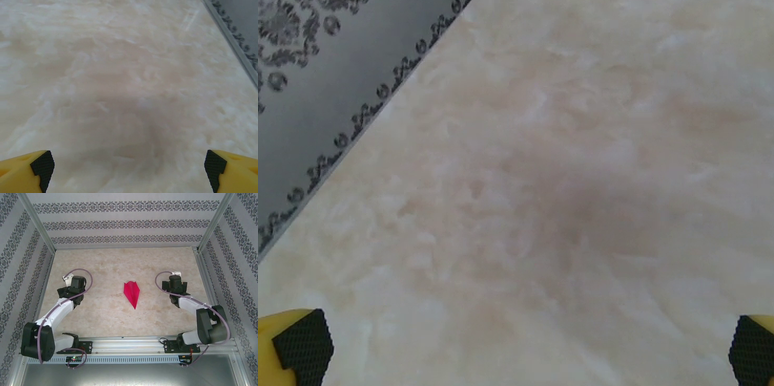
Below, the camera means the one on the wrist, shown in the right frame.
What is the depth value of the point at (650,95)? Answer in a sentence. The camera depth at the point at (650,95) is 27.0 centimeters.
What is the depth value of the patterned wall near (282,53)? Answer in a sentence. The camera depth at the patterned wall near (282,53) is 29.3 centimeters.
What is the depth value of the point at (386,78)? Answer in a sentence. The camera depth at the point at (386,78) is 37.6 centimeters.
